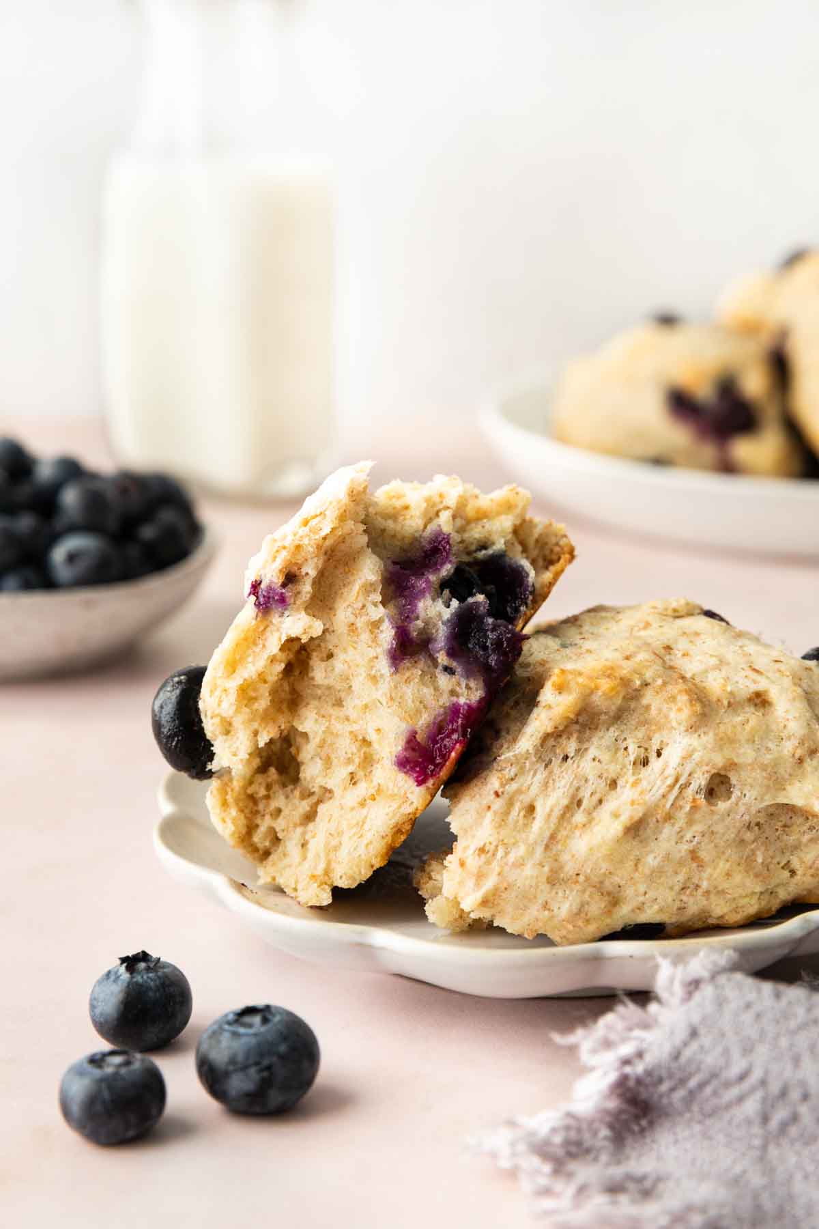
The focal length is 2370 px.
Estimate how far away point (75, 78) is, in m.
0.748
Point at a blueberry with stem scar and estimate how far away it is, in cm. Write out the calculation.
Location: (112, 1096)
Opposite edges: (61, 1103), (164, 1089)
Apparent size = sqrt((164 - 61)**2 + (1103 - 1089)**2) = 104 px
Physical size ~ 1.3 cm
Depth = focal length * physical size / apparent size = 2370 * 1.3 / 104 = 29.6 cm
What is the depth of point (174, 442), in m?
0.638
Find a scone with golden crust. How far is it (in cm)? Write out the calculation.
Location: (366, 666)
Opposite edges: (259, 877), (469, 489)
Apparent size = sqrt((469 - 259)**2 + (877 - 489)**2) = 441 px
Physical size ~ 6.3 cm
Depth = focal length * physical size / apparent size = 2370 * 6.3 / 441 = 33.9 cm
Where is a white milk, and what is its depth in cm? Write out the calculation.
Location: (220, 319)
Opposite edges: (203, 158), (237, 491)
Apparent size = sqrt((237 - 203)**2 + (491 - 158)**2) = 335 px
Physical size ~ 8.9 cm
Depth = focal length * physical size / apparent size = 2370 * 8.9 / 335 = 63.0 cm
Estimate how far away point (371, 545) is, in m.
0.345
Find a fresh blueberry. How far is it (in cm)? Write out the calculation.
Location: (258, 1060)
Opposite edges: (196, 1063), (318, 1055)
Apparent size = sqrt((318 - 196)**2 + (1063 - 1055)**2) = 122 px
Physical size ~ 1.6 cm
Depth = focal length * physical size / apparent size = 2370 * 1.6 / 122 = 31.1 cm
